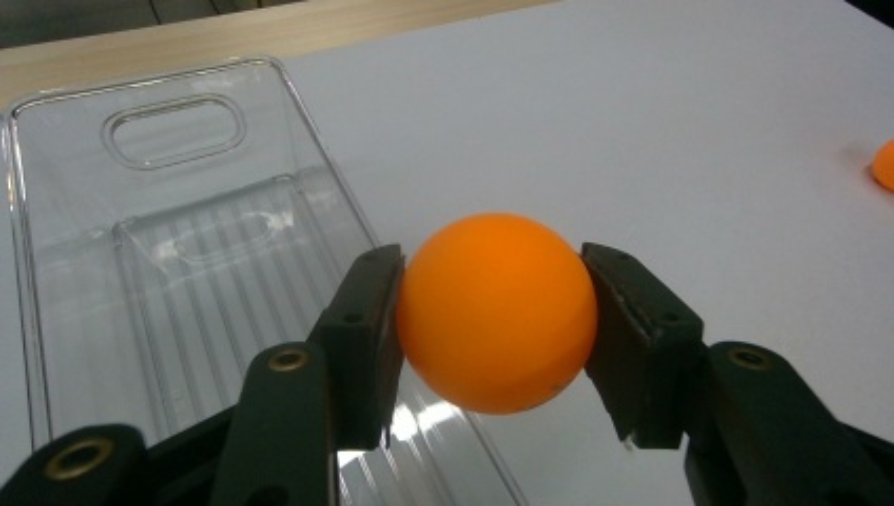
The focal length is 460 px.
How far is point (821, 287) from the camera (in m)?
0.262
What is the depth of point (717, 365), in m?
0.060
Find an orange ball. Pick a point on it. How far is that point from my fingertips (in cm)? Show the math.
Where the fingertips would meet: pixel (486, 283), depth: about 11.4 cm
Orange ball: pixel (498, 294), depth: about 6.8 cm
Forward = object depth - fingertip depth = 6.8 - 11.4 = -4.6 cm
Right of the fingertips: about -0.2 cm
Down from the fingertips: about -0.1 cm
Distance = sqrt(forward^2 + right^2 + down^2) = sqrt((-4.6)^2 + (-0.2)^2 + (-0.1)^2) = 4.6 cm
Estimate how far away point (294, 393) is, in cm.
6.1
